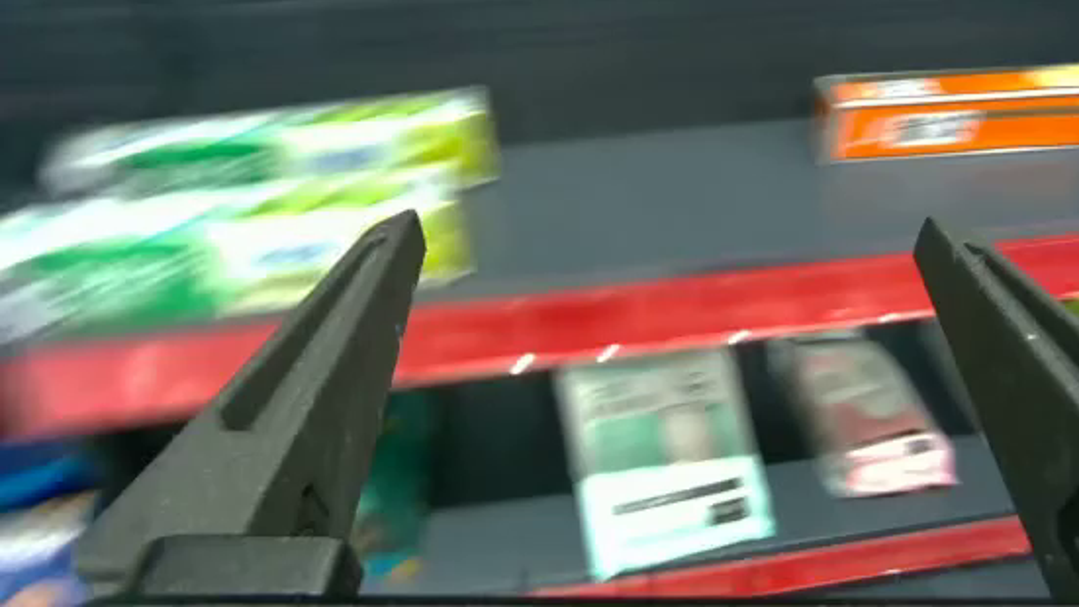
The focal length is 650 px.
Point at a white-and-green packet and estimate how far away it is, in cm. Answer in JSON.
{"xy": [656, 451], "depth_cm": 65.1}
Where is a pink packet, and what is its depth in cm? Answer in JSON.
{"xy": [860, 414], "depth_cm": 71.8}
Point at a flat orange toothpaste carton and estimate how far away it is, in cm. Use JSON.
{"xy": [978, 110], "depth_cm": 39.5}
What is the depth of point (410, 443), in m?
0.654
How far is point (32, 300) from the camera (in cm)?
33.4
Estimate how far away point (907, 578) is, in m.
0.671
